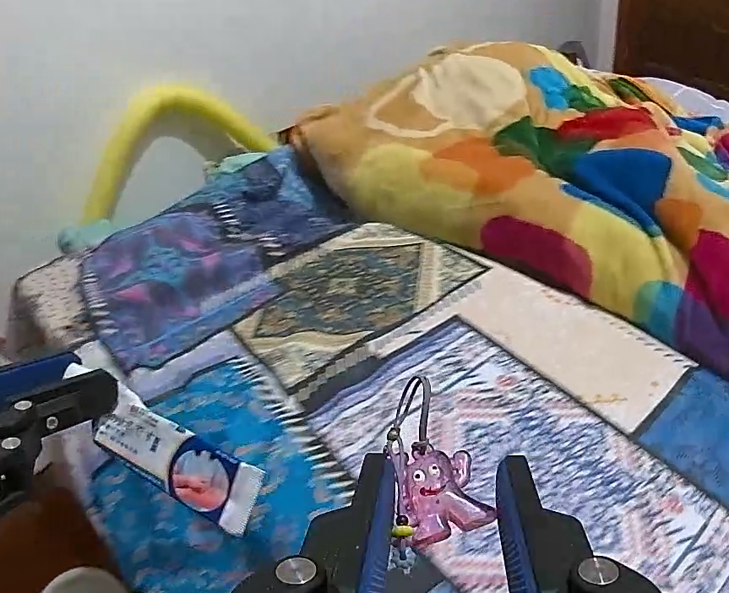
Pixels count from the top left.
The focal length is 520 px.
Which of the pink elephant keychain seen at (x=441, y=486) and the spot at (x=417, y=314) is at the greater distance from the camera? Farther: the spot at (x=417, y=314)
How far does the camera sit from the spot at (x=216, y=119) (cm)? Depth: 127.9 centimetres.
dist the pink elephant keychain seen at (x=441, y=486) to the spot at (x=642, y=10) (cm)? The distance is about 298.7 centimetres.
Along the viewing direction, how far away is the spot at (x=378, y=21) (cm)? Roughly 155.4 centimetres from the viewpoint.
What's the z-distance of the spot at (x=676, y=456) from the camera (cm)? Approximately 31.7 centimetres.
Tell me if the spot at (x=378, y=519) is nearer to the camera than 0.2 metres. Yes.
